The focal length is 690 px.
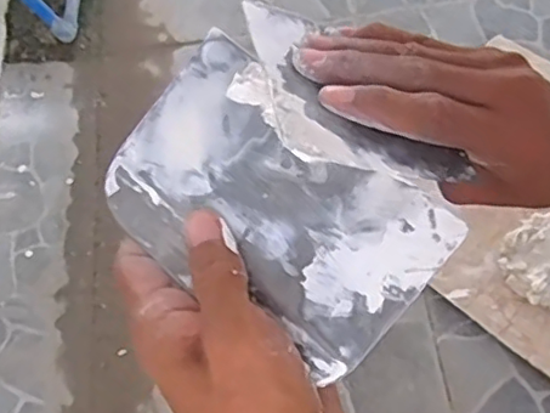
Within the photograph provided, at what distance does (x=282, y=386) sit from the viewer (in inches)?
10.00

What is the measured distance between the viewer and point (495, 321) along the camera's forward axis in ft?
2.51

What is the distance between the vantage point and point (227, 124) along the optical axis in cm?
30.5

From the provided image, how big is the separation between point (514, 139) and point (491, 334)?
50.8 centimetres

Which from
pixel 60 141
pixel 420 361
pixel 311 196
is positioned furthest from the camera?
pixel 60 141

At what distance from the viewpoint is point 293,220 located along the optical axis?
0.29 metres

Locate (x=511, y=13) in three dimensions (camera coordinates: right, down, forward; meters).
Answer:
(0.332, -0.270, 0.990)

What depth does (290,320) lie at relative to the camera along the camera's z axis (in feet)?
0.93

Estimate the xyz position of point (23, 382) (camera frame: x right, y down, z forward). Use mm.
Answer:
(-285, 199, 774)

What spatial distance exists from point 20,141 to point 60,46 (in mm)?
183

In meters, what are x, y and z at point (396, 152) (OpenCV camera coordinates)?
(0.050, -0.022, 0.289)

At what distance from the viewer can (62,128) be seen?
963 millimetres

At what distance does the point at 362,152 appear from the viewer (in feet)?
0.91

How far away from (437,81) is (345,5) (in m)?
0.77

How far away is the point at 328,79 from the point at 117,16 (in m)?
0.85

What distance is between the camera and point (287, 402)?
0.25 meters

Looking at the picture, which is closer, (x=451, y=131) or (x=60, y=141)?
(x=451, y=131)

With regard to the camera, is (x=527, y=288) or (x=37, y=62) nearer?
(x=527, y=288)

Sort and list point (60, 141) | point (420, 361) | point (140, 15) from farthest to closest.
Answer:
point (140, 15) → point (60, 141) → point (420, 361)

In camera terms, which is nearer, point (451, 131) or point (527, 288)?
point (451, 131)

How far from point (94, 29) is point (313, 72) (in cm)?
83.6

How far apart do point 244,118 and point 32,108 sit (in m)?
0.76

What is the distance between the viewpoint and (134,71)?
102.0cm
